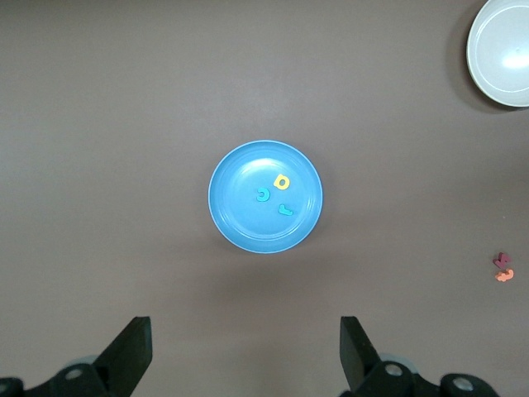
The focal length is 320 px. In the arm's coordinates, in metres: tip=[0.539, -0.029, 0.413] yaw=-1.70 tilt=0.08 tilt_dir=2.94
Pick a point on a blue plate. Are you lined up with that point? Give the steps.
Blue plate: pixel (265, 198)
Going straight down, the gripper lands at: (262, 199)
Gap right in the image ≈ 0.005 m
Gap up in the image ≈ 0.002 m
Image right, in the arm's axes = (cos(yaw), sin(yaw)) = (cos(-1.70), sin(-1.70)) = (-0.129, -0.992)
Image up, in the arm's axes = (-sin(yaw), cos(yaw)) = (0.992, -0.129)
Move = gap right × image right + gap up × image up = 0.005 × (-0.129, -0.992) + 0.002 × (0.992, -0.129) = (0.001, -0.005) m
Goal = tip + move = (0.539, -0.029) + (0.001, -0.005) = (0.540, -0.034) m
Length of the move = √(0.001² + (-0.005)²) = 0.005 m
Lined up (within 0.02 m)? 0.005 < 0.02, so yes
